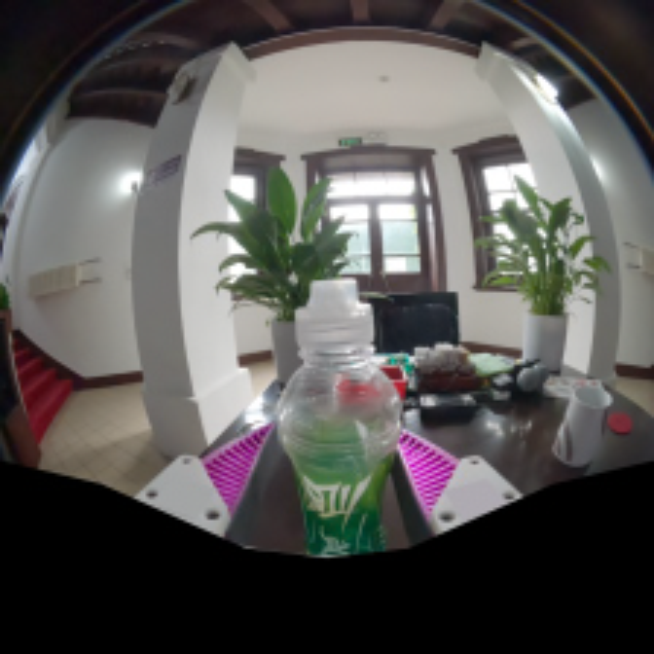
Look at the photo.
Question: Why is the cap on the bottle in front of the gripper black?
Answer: It isn't black; the cap is white.

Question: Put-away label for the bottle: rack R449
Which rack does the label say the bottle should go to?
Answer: Rack R449

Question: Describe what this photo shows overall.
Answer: A clear plastic bottle with a green label and a white cap is between the purple, ribbed fingers of a gripper. Behind it is a dark table with a mug, a red disc and assorted clutter, with leafy green plants in pale pots nearby. The room has white walls and pillars, dark-framed windows and doors, and red-carpeted stairs on the left.

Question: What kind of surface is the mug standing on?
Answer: A dark, shiny tabletop.

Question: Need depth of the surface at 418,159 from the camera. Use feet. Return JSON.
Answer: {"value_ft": 9.9}

